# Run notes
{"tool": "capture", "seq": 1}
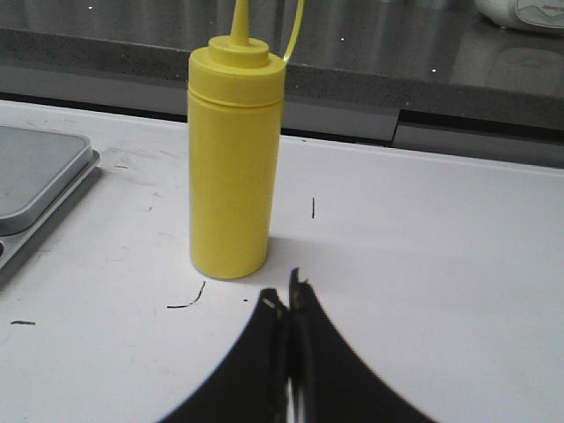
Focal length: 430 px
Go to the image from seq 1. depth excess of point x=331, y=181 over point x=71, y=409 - 24.2 cm
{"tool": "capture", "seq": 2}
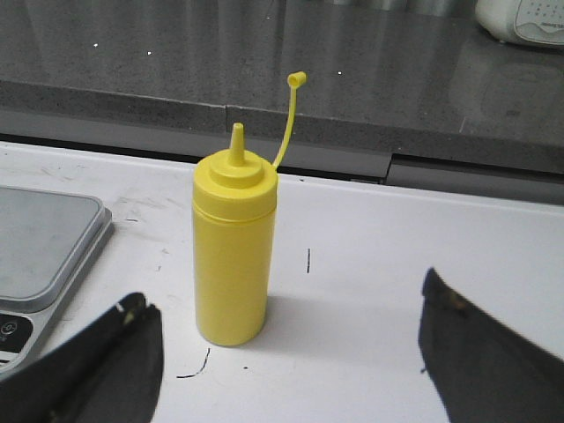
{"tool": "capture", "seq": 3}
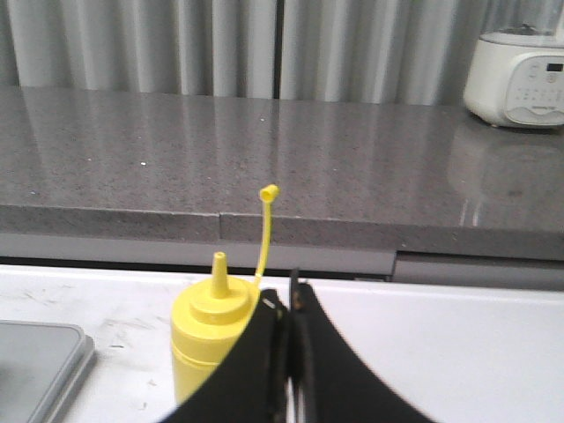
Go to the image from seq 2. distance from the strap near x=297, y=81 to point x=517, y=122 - 41.0 cm
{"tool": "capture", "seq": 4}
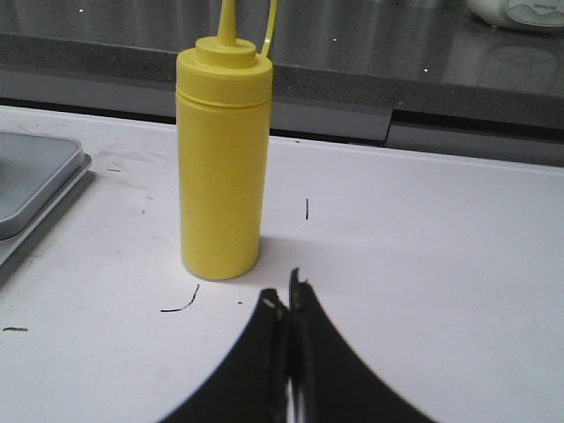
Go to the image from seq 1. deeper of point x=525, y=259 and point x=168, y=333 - Point x=525, y=259
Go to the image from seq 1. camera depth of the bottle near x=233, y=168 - 28.3 cm
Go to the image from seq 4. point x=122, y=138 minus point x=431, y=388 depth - 24.7 cm
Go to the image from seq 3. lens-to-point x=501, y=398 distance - 41.4 cm
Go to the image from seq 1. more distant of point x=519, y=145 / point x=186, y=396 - Point x=519, y=145
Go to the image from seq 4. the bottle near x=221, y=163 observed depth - 27.9 cm
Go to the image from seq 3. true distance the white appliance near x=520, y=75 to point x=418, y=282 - 48.9 cm
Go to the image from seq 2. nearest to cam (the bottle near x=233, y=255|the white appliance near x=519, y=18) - The bottle
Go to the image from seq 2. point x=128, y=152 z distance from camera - 60.7 cm
